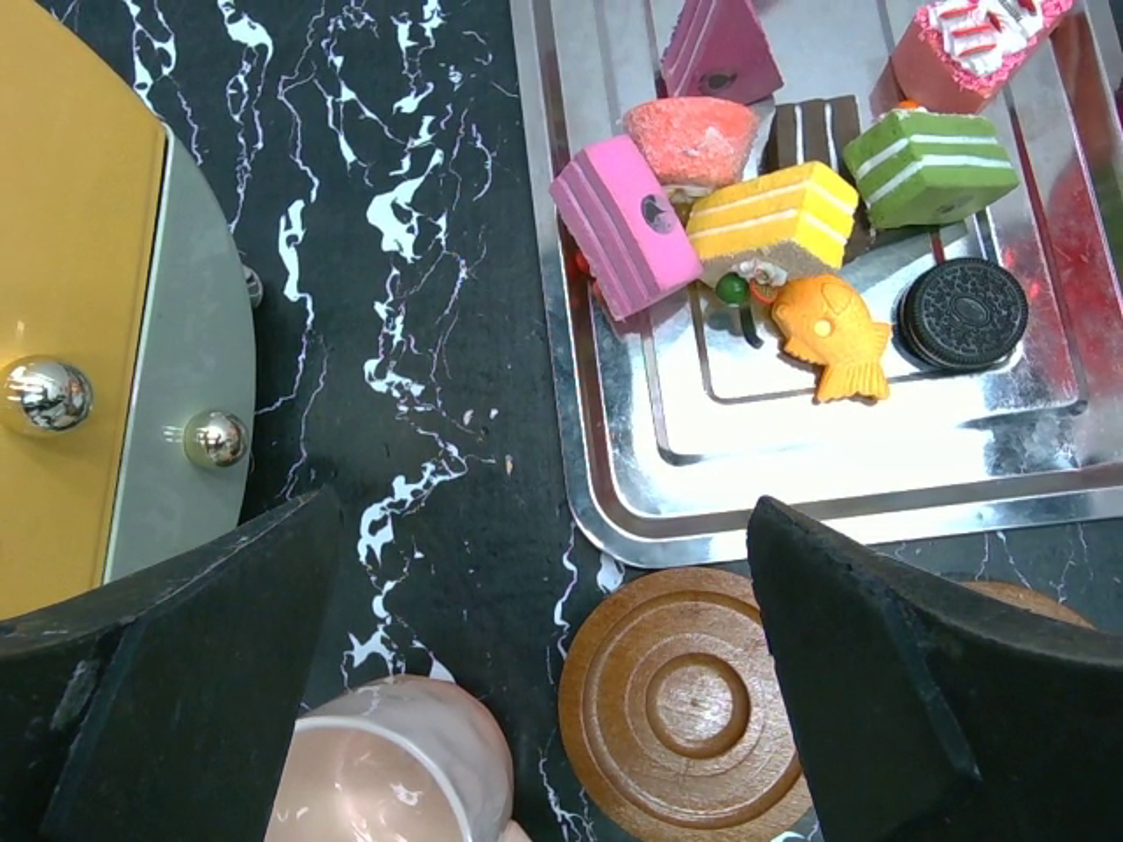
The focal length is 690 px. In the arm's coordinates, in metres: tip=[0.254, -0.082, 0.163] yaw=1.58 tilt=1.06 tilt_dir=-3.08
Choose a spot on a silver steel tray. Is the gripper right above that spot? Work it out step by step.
Silver steel tray: pixel (688, 421)
Spot straight below the gripper: (582, 534)
Error right in the picture ≈ 0.046 m
Error up in the picture ≈ 0.048 m
Picture right, in the arm's axes = (cos(yaw), sin(yaw)) = (cos(1.58), sin(1.58)) = (-0.009, 1.000)
Picture up, in the arm's axes = (-sin(yaw), cos(yaw)) = (-1.000, -0.009)
Move = error right × picture right + error up × picture up = 0.046 × (-0.009, 1.000) + 0.048 × (-1.000, -0.009) = (-0.048, 0.046) m
Goal = tip + move = (0.254, -0.082) + (-0.048, 0.046) = (0.206, -0.036) m
Length of the move = √((-0.048)² + 0.046²) = 0.066 m
Lined up (within 0.02 m)? 0.066 ≥ 0.02, so no
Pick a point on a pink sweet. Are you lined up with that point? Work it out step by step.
Pink sweet: pixel (618, 214)
Spot straight below the gripper: (582, 534)
Error right in the picture ≈ 0.018 m
Error up in the picture ≈ 0.122 m
Picture right, in the arm's axes = (cos(yaw), sin(yaw)) = (cos(1.58), sin(1.58)) = (-0.009, 1.000)
Picture up, in the arm's axes = (-sin(yaw), cos(yaw)) = (-1.000, -0.009)
Move = error right × picture right + error up × picture up = 0.018 × (-0.009, 1.000) + 0.122 × (-1.000, -0.009) = (-0.122, 0.017) m
Goal = tip + move = (0.254, -0.082) + (-0.122, 0.017) = (0.132, -0.065) m
Length of the move = √((-0.122)² + 0.017²) = 0.123 m
Lined up (within 0.02 m)? 0.123 ≥ 0.02, so no
